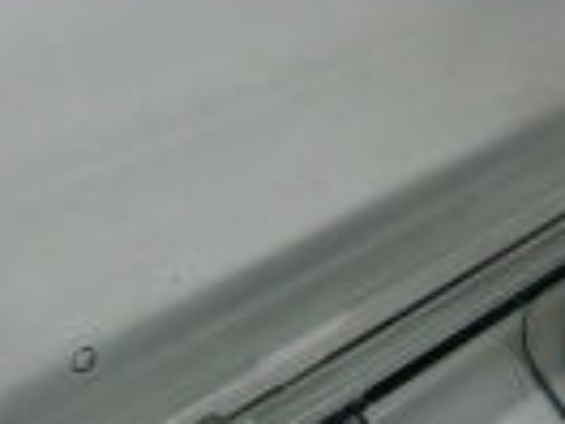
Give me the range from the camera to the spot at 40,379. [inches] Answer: Relative to the camera, the spot at 40,379 sits at a depth of 3.9 inches.
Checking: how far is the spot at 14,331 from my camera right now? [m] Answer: The spot at 14,331 sits 0.094 meters from the camera.
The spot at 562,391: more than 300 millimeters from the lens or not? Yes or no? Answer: No.
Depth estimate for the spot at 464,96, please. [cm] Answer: The distance from the camera to the spot at 464,96 is 14.1 centimeters.
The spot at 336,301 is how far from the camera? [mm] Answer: The estimated depth of the spot at 336,301 from the camera is 135 millimeters.
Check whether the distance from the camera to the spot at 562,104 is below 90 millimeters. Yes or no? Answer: No.
